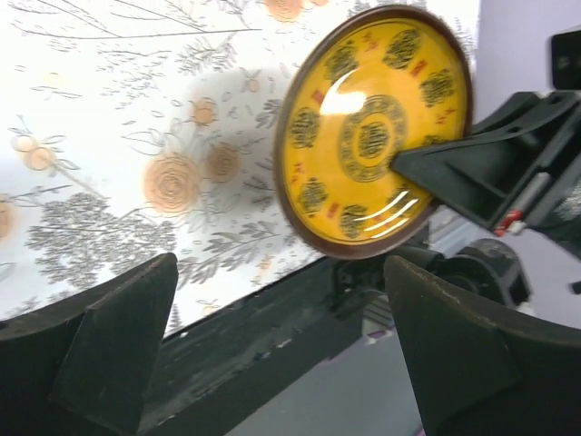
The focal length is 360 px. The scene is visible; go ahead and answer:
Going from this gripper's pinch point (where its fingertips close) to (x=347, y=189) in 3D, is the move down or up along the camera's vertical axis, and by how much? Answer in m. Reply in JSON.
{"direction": "up", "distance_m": 0.039}

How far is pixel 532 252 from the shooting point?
586 millimetres

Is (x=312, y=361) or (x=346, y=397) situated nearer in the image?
(x=312, y=361)

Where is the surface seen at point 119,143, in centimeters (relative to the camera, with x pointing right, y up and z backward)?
(-9.9, 4.7, -21.4)

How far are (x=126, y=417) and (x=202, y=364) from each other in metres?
0.20

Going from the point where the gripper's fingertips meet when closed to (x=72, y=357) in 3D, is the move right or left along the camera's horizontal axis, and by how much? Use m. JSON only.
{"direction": "left", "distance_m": 0.045}

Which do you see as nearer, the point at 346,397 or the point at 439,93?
the point at 439,93

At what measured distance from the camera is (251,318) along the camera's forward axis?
317mm

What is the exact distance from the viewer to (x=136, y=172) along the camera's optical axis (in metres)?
0.23

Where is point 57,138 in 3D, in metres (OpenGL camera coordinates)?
(-0.123, 0.045, -0.193)

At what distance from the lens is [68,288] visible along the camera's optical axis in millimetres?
210

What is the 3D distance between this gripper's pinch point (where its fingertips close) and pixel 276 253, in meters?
0.17

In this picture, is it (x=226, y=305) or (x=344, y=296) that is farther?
(x=344, y=296)

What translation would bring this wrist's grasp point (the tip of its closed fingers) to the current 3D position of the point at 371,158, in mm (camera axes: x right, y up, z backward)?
(59, 59, -82)

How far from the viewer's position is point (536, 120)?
8.93 inches

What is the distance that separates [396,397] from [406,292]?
505 mm

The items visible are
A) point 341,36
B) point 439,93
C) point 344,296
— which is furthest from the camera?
point 344,296

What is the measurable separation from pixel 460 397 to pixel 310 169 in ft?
0.47

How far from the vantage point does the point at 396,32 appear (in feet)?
0.63

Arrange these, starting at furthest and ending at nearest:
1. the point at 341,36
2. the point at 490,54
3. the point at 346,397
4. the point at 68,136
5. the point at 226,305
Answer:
the point at 490,54, the point at 346,397, the point at 226,305, the point at 68,136, the point at 341,36

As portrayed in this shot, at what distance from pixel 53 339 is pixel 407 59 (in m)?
0.22

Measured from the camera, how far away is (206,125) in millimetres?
251

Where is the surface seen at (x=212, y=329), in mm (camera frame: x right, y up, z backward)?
(-58, -88, -291)

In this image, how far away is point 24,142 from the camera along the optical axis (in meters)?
0.18

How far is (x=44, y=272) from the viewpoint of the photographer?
0.20m

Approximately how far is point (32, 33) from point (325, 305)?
32.8 cm

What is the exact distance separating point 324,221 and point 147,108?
0.13 meters
